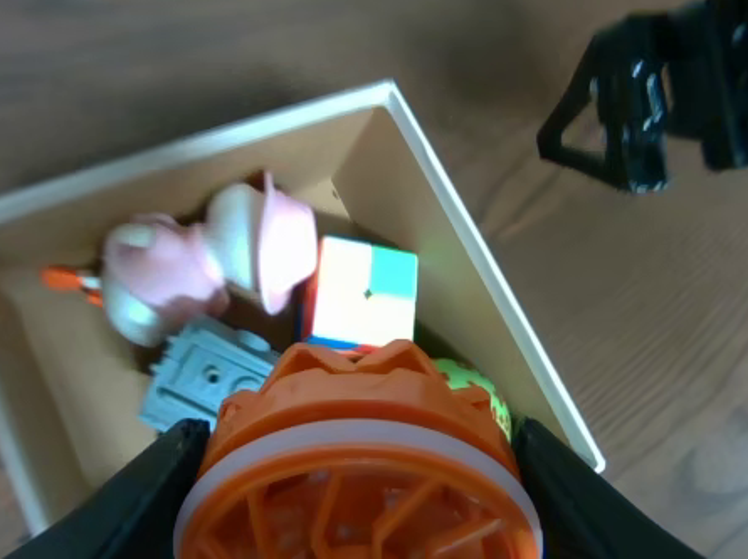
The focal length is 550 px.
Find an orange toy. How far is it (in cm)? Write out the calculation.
Position in the image: (357, 469)
Edges: (207, 449), (510, 449)
Apparent size = 510 - 207 = 303 px
Real size ≈ 4.2 cm
Depth = focal length × real size / apparent size = 550 × 4.2 / 303 = 7.6 cm
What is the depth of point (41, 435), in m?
0.201
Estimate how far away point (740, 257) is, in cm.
42.3
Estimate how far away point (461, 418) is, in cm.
7.4
